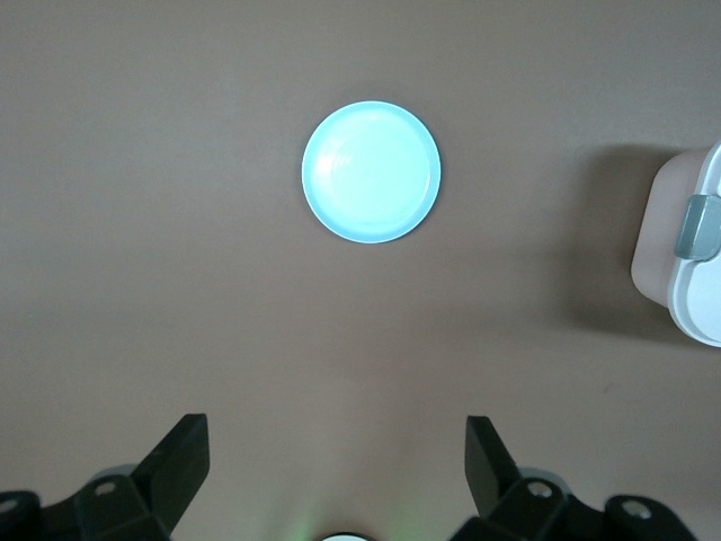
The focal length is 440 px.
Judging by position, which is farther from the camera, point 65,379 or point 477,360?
point 65,379

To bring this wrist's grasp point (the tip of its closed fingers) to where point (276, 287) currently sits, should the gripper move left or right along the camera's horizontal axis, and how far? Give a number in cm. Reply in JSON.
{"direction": "left", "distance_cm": 11.7}

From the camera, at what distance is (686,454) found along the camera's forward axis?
63.6cm

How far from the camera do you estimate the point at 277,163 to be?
1.974 ft

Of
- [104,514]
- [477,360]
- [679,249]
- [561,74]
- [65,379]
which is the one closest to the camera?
[104,514]

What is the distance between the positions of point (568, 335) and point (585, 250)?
0.121 metres

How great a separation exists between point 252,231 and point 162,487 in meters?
0.527

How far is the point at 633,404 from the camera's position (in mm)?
628

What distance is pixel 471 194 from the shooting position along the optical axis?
1.939ft

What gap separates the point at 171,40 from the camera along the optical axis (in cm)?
58.2

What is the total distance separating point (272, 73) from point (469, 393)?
0.527 metres

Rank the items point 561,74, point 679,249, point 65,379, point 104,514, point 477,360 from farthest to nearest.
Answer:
point 65,379 → point 477,360 → point 561,74 → point 679,249 → point 104,514

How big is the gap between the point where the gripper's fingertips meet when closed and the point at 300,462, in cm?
57.4

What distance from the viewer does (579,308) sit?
0.609m

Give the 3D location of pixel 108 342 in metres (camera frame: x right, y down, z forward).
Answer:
(-0.394, 0.103, 0.668)

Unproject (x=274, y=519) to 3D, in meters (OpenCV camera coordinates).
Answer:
(-0.146, 0.395, 0.704)

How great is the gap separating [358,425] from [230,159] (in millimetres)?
432

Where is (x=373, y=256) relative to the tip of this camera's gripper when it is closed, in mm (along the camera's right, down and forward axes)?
(23, -89, 451)

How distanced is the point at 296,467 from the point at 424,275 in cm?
36.3

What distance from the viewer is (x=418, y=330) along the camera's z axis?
631 millimetres

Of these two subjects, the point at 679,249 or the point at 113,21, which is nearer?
the point at 679,249

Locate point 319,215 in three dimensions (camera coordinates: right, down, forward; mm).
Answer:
(-61, -81, 597)

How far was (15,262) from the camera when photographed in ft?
2.145

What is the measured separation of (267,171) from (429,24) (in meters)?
0.286

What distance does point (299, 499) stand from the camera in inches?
27.32

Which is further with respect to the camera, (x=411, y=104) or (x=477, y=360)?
(x=477, y=360)

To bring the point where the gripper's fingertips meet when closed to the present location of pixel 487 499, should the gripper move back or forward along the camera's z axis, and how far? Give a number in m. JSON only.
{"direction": "back", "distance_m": 0.041}
